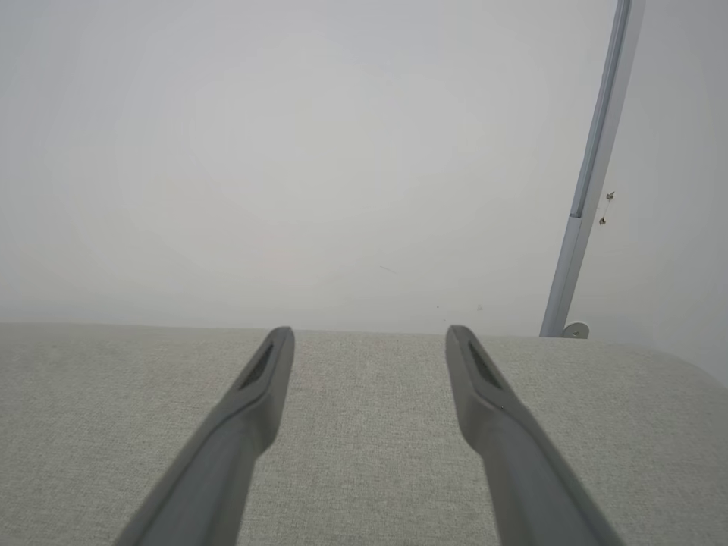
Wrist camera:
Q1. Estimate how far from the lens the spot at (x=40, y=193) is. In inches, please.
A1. 18.9in

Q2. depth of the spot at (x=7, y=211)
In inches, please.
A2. 19.4in

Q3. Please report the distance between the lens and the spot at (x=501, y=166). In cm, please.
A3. 47.2cm

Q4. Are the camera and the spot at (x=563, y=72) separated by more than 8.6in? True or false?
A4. true

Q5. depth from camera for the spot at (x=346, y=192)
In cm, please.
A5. 48.0cm

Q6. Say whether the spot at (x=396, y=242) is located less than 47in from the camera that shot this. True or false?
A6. true

